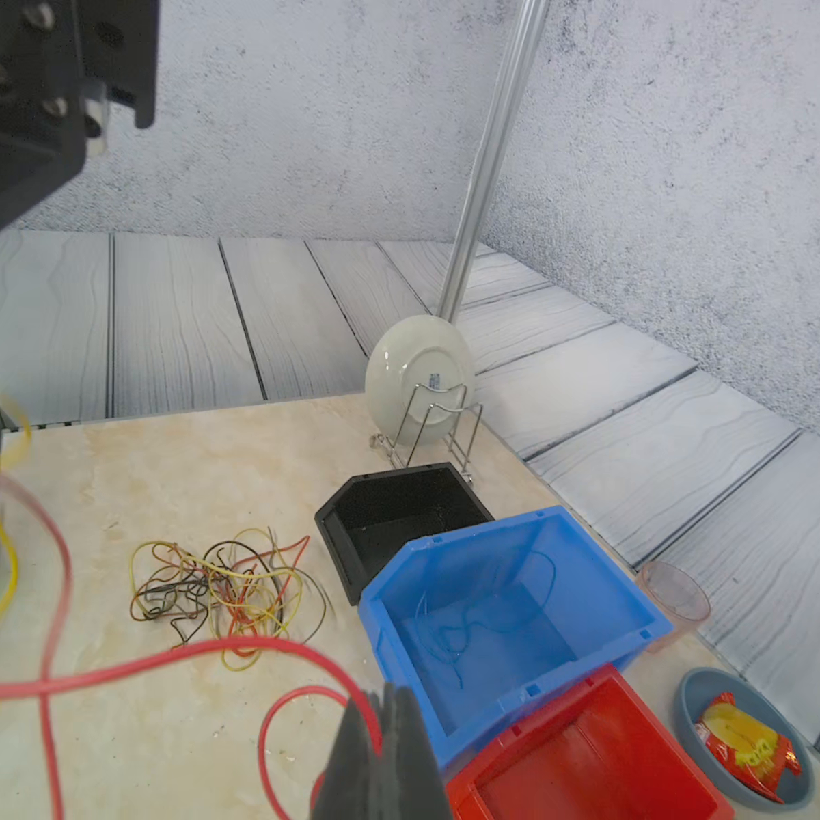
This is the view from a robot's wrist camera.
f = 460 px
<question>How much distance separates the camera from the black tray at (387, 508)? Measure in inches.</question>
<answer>The distance between the lens and the black tray at (387, 508) is 22.4 inches.</answer>
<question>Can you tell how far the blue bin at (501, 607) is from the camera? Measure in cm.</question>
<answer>The blue bin at (501, 607) has a depth from the camera of 51.8 centimeters.</answer>
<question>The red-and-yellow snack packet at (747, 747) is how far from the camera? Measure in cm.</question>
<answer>The distance between the lens and the red-and-yellow snack packet at (747, 747) is 40.9 centimeters.</answer>
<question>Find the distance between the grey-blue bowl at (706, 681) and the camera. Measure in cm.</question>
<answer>The grey-blue bowl at (706, 681) sits 46.7 centimeters from the camera.</answer>
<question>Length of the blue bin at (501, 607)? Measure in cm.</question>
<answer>Tip to tip, the blue bin at (501, 607) measures about 24.1 centimeters.</answer>
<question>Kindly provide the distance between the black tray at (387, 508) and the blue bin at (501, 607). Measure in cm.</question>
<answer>Measured point to point, the black tray at (387, 508) and the blue bin at (501, 607) are 16.8 centimeters apart.</answer>
